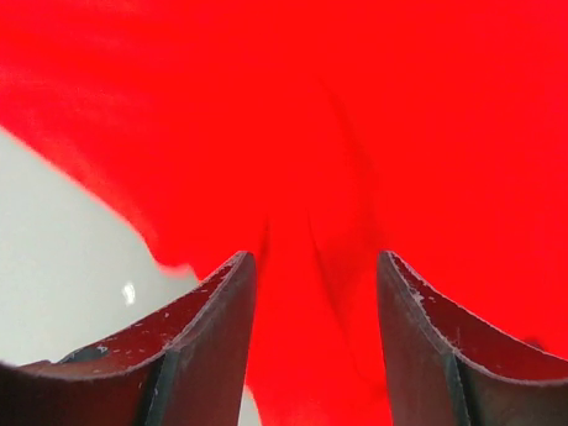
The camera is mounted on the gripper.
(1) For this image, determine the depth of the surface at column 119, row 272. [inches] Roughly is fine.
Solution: 9 in
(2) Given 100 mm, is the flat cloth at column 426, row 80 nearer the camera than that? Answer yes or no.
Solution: No
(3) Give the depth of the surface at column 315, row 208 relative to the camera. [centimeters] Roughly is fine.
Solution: 21 cm
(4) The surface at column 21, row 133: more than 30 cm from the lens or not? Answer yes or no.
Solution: No
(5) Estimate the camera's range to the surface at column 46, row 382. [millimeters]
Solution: 43 mm
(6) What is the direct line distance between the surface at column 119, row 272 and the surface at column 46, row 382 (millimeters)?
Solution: 192 mm
